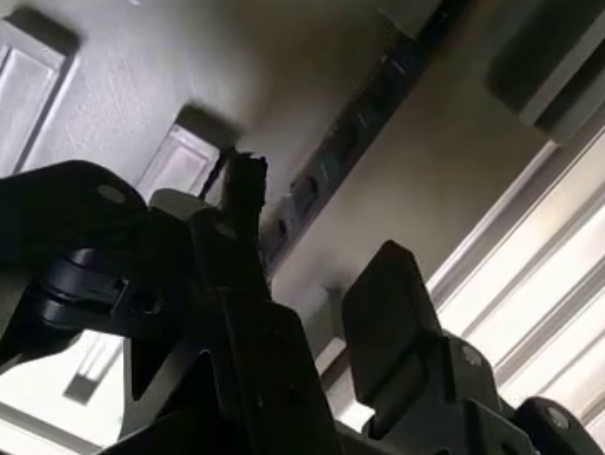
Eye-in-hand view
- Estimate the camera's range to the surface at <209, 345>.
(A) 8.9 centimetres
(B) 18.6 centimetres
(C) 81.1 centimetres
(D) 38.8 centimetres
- A
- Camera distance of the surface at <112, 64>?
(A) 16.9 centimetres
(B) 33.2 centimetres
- A
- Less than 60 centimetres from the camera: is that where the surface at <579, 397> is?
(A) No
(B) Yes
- B
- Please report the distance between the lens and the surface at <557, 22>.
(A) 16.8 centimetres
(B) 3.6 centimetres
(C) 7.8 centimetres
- A
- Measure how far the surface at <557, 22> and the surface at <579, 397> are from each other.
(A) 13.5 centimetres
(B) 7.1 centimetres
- A
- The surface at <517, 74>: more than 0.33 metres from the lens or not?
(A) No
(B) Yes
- A
